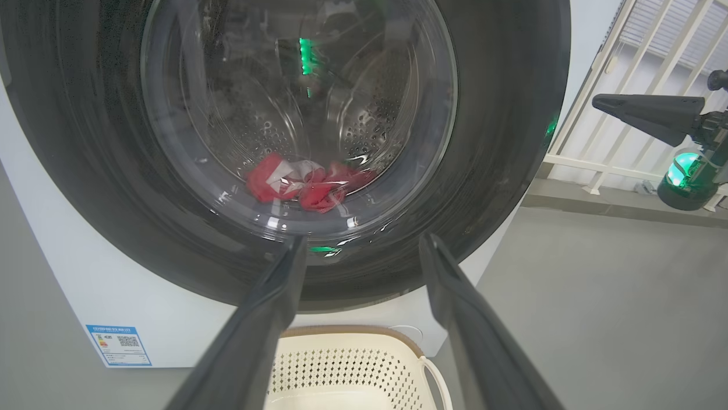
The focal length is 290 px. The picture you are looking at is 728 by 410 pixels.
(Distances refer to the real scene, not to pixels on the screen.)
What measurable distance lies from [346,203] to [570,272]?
1020mm

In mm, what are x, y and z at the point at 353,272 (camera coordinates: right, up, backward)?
(-14, -88, -365)

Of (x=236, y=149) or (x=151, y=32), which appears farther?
(x=236, y=149)

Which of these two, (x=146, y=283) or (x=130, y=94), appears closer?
(x=130, y=94)

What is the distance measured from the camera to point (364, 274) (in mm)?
365

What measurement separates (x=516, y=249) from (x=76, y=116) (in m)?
1.231

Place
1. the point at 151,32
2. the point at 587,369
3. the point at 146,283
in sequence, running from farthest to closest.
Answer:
the point at 587,369
the point at 146,283
the point at 151,32

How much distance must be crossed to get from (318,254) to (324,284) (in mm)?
40

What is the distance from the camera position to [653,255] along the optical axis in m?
1.223

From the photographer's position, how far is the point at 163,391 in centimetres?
45.6

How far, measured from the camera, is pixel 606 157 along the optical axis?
1.473m

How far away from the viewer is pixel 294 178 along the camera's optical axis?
0.430 metres

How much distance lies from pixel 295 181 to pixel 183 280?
19.5 centimetres

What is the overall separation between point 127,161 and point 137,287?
0.195 meters

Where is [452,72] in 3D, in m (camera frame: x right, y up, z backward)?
(0.092, 0.137, -0.297)

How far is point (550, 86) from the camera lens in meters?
0.264

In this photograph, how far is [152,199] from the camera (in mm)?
290

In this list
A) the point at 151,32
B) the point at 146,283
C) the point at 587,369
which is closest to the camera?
the point at 151,32

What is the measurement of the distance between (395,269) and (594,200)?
63.70 inches

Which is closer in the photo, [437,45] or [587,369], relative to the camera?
[437,45]

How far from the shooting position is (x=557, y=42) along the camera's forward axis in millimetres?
243

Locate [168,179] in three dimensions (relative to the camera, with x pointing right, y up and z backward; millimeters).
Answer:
(-210, 27, -300)

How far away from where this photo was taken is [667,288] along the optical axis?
3.332 feet
